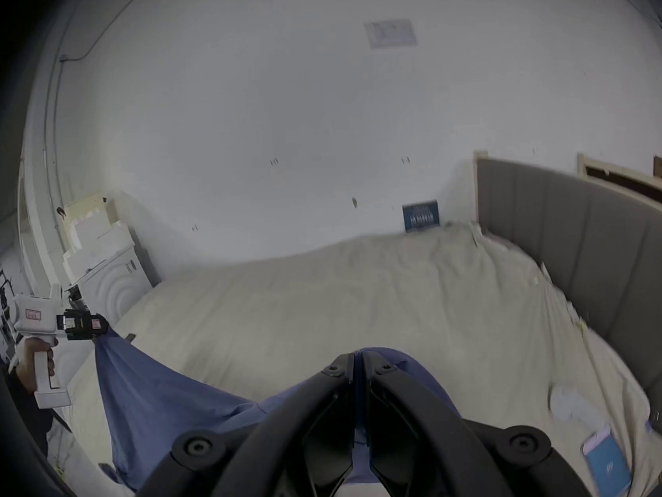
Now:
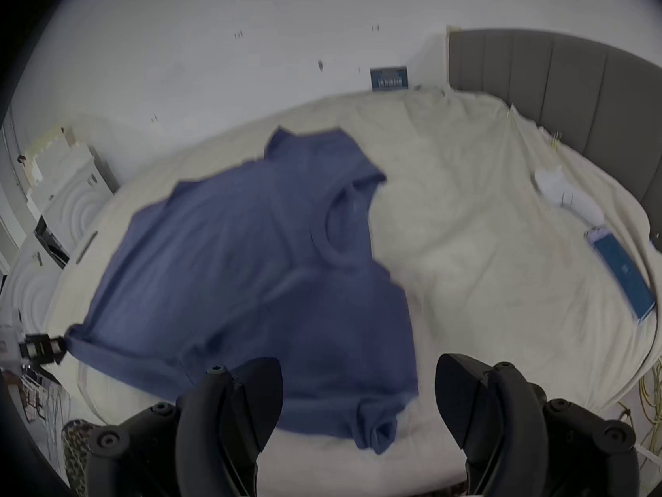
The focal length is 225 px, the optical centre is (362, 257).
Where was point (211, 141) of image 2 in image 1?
[249, 275]
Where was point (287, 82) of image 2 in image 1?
[323, 218]
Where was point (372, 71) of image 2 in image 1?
[404, 208]
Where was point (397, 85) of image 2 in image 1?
[429, 222]
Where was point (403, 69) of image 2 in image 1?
[434, 204]
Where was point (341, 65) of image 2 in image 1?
[375, 202]
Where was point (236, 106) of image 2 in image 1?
[274, 235]
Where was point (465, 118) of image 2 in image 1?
[497, 297]
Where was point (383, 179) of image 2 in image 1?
hidden
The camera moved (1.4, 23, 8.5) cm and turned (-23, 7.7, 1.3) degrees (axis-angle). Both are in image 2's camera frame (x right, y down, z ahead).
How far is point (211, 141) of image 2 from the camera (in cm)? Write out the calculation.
In image 1: (249, 275)
Lens distortion: too large to triangulate
Depth ≈ 74.5 cm
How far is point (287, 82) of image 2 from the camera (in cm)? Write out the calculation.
In image 1: (323, 218)
Lens distortion: too large to triangulate
Depth ≈ 81.7 cm
